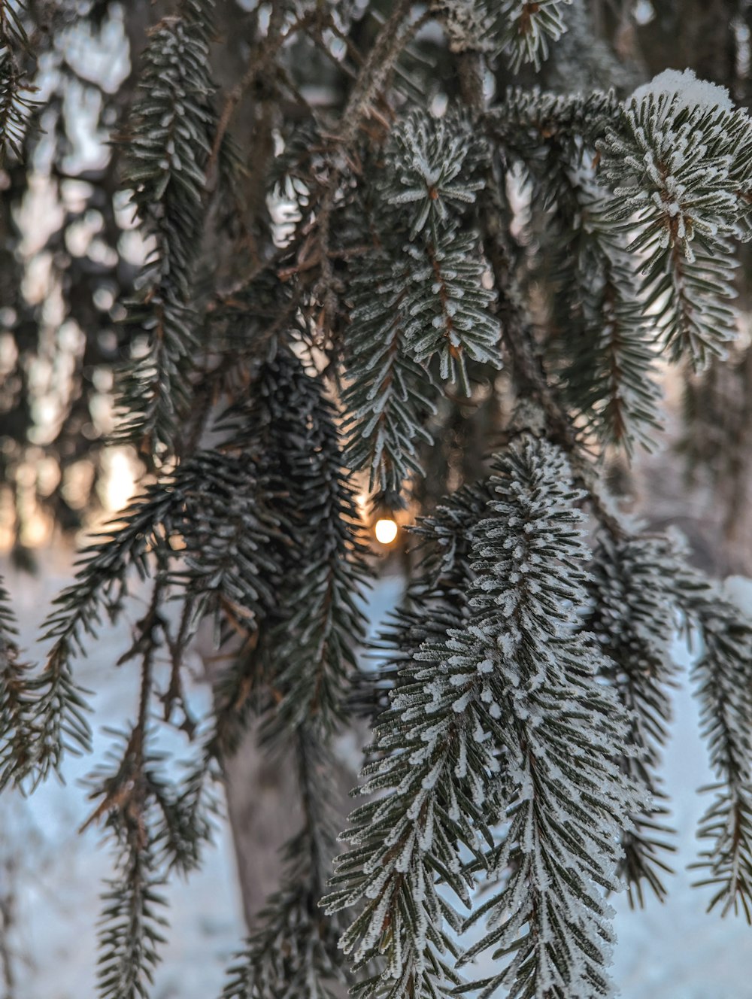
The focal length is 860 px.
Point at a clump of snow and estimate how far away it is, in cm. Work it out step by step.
Position in the image: (686, 91)
Edge pixels: (638, 87), (732, 101)
Apparent size = √((732 - 638)² + (101 - 87)²) = 95 px
Real size ≈ 3.6 cm
Depth = focal length · real size / apparent size = 860 · 3.6 / 95 = 32.6 cm
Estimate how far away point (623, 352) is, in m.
0.400
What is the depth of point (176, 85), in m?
0.380
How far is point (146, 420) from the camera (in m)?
0.393
